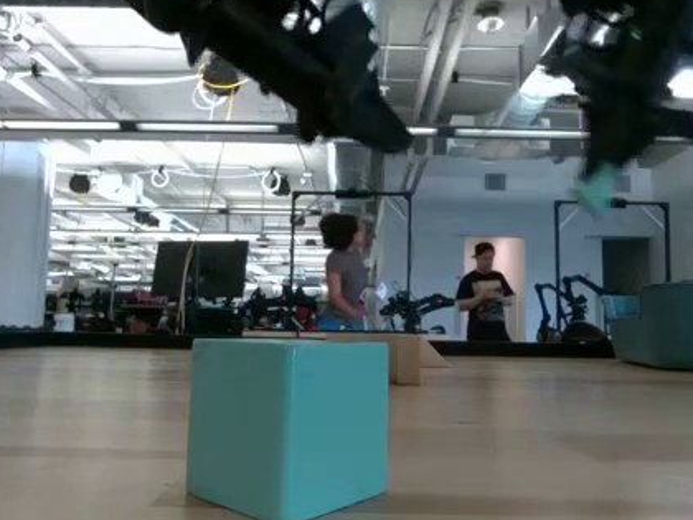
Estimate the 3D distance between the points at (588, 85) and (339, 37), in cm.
22.3
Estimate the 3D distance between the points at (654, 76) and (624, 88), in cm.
2.9
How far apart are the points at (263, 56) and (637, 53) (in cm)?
33.8
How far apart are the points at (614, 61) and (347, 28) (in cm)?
25.6
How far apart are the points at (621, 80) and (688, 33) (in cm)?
6.4
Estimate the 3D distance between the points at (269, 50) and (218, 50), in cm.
4.7
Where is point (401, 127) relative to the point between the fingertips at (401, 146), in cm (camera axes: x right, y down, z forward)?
-0.3, -1.0, -3.1
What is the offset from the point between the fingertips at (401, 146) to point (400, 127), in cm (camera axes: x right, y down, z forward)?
-0.4, -0.9, -3.1
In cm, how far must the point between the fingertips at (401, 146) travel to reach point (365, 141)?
3.9
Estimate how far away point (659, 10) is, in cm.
47.9
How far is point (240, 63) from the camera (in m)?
0.482
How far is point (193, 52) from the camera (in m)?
0.463
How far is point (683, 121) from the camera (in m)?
0.539
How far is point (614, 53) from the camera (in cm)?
52.2
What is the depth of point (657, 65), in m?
0.484
